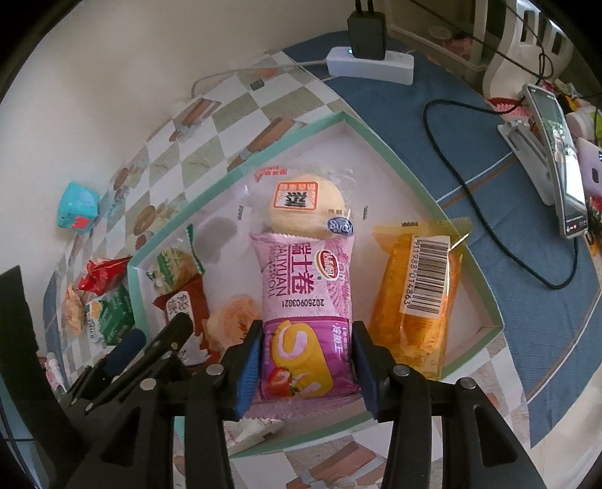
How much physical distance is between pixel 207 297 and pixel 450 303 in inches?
7.96

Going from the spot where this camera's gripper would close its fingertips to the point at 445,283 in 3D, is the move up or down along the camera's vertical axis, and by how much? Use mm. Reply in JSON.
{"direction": "up", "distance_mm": 27}

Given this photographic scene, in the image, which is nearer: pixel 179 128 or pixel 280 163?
pixel 280 163

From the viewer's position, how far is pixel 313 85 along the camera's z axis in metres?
0.238

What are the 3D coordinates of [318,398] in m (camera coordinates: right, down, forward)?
(0.006, 0.058, 0.089)

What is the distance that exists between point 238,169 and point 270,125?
0.291 ft

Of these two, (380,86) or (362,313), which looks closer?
(362,313)

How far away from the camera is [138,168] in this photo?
30.7 centimetres

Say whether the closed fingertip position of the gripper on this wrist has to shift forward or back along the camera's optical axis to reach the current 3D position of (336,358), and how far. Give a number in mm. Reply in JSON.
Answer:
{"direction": "back", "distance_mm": 38}

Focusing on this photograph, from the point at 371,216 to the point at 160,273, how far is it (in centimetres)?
21.1

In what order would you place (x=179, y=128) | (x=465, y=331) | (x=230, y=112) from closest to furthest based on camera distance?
(x=465, y=331) → (x=230, y=112) → (x=179, y=128)

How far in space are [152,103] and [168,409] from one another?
1.522 feet

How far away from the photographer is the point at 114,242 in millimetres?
284

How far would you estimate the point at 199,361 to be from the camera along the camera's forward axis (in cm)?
17.2

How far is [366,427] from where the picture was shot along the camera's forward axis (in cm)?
15.2

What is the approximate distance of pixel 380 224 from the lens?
0.179 metres

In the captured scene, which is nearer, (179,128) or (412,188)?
(412,188)

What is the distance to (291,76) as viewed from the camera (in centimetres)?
25.5

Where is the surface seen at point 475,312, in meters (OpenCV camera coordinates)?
(0.134, 0.037, 0.143)

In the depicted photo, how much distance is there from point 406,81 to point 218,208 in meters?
0.282

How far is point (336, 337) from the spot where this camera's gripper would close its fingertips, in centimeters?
3.7

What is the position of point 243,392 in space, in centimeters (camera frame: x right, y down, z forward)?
(-2.1, 4.4, 7.0)

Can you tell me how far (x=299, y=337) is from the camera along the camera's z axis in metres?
0.092

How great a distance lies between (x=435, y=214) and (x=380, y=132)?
0.369ft

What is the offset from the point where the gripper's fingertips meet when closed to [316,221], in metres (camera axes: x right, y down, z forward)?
(0.007, -0.066, 0.022)

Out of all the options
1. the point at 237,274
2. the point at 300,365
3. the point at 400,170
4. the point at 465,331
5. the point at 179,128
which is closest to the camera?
the point at 300,365

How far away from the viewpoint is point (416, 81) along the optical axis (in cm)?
20.6
